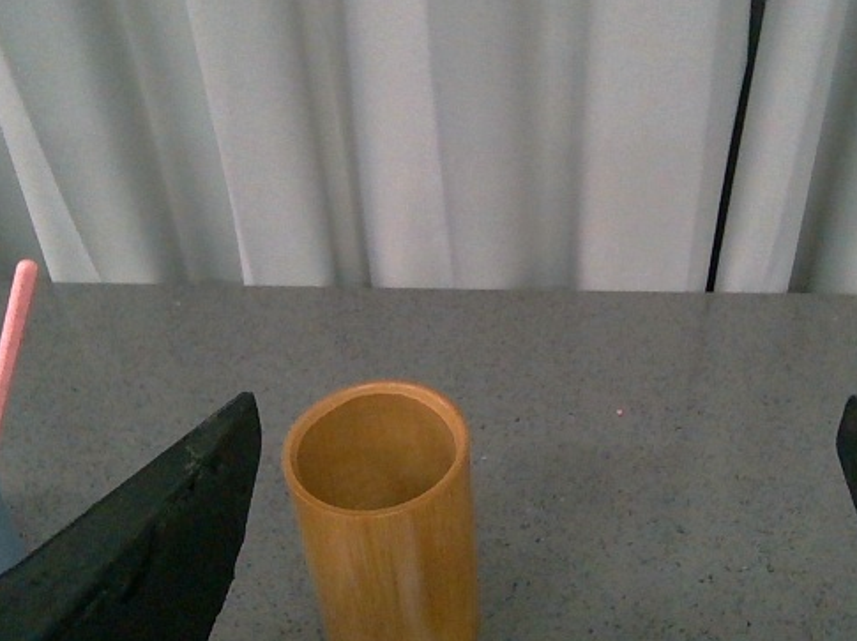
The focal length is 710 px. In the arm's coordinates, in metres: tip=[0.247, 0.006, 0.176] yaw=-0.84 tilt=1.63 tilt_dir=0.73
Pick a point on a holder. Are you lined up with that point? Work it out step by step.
Holder: at (386, 548)
Spot straight below the gripper: below the picture
Error right in the picture ~ -0.050 m
Error up in the picture ~ 0.120 m
Picture right, in the arm's axes = (cos(yaw), sin(yaw)) = (cos(-0.84), sin(-0.84)) = (0.667, -0.745)
Picture up, in the arm's axes = (-sin(yaw), cos(yaw)) = (0.745, 0.667)
Move = error right * picture right + error up * picture up = -0.050 * (0.667, -0.745) + 0.120 * (0.745, 0.667) = (0.056, 0.117) m
Target = tip + move = (0.247, 0.006) + (0.056, 0.117) = (0.303, 0.123) m
Distance to move = sqrt(0.056**2 + 0.117**2) = 0.130 m
Lined up (within 0.02 m)? 0.130 >= 0.02, so no
